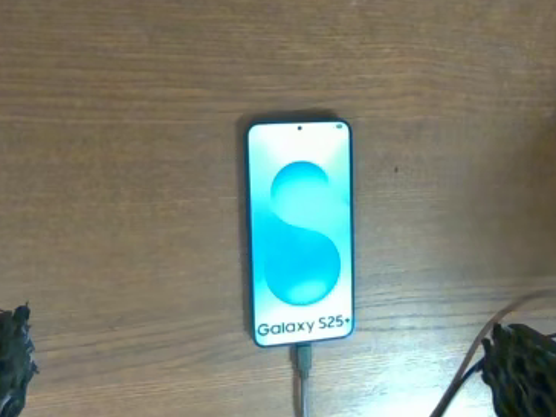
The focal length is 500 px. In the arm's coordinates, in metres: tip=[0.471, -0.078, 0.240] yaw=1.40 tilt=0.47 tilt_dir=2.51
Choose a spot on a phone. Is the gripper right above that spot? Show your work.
Phone: at (300, 151)
Going straight down, the gripper lands at: (186, 206)
Error right in the picture: about 0.077 m
Error up in the picture: about 0.038 m
Picture right, in the arm's axes = (cos(yaw), sin(yaw)) = (cos(1.40), sin(1.40)) = (0.170, 0.985)
Picture up, in the arm's axes = (-sin(yaw), cos(yaw)) = (-0.985, 0.170)
Move = error right * picture right + error up * picture up = 0.077 * (0.170, 0.985) + 0.038 * (-0.985, 0.170) = (-0.024, 0.082) m
Target = tip + move = (0.471, -0.078) + (-0.024, 0.082) = (0.447, 0.004) m
Distance to move = sqrt((-0.024)^2 + 0.082^2) = 0.085 m
Lined up (within 0.02 m)? 0.085 >= 0.02, so no
